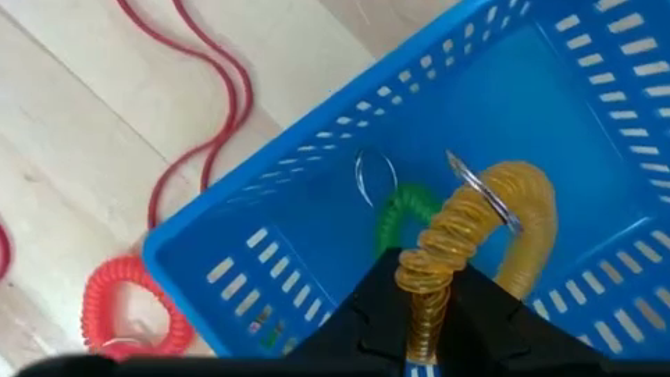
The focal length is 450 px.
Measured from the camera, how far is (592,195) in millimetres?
160

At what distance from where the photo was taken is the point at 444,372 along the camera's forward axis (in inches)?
3.32

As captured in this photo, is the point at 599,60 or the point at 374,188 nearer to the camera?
the point at 599,60

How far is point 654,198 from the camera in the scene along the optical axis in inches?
5.99

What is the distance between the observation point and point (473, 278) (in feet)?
0.274

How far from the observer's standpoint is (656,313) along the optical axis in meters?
0.132

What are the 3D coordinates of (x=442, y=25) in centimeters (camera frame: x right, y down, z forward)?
(2.5, -3.8, 10.4)

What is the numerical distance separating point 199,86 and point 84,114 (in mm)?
51

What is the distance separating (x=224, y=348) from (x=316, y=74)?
99 mm

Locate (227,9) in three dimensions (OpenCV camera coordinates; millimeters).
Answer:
(-40, -66, 172)

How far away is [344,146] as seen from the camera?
0.168m

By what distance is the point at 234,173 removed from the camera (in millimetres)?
122

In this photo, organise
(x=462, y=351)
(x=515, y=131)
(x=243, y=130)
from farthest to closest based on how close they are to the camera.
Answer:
(x=243, y=130)
(x=515, y=131)
(x=462, y=351)

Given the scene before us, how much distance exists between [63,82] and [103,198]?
0.048 meters

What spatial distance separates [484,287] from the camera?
0.079 metres

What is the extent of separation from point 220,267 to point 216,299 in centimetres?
1.6

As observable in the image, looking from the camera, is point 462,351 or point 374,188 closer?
point 462,351

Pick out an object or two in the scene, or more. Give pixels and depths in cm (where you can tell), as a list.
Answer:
- yellow coiled band (478, 237)
- green coil (401, 214): 17.0 cm
